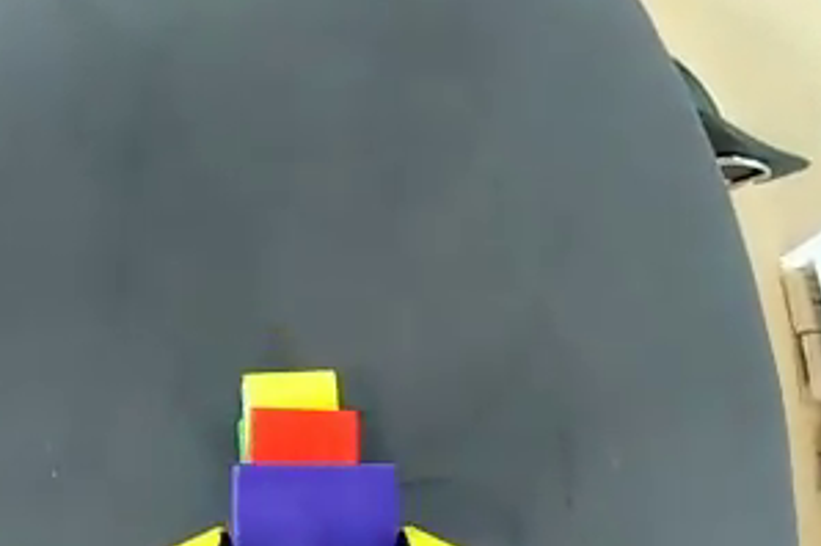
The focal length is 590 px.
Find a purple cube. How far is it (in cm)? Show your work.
Position in the image: (312, 525)
Endpoints: (232, 544), (395, 544)
Apparent size = 395 - 232 = 163 px
Real size ~ 3.5 cm
Depth = focal length * real size / apparent size = 590 * 3.5 / 163 = 12.7 cm
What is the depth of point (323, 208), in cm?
30.8
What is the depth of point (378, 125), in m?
0.329
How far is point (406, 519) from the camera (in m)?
0.261
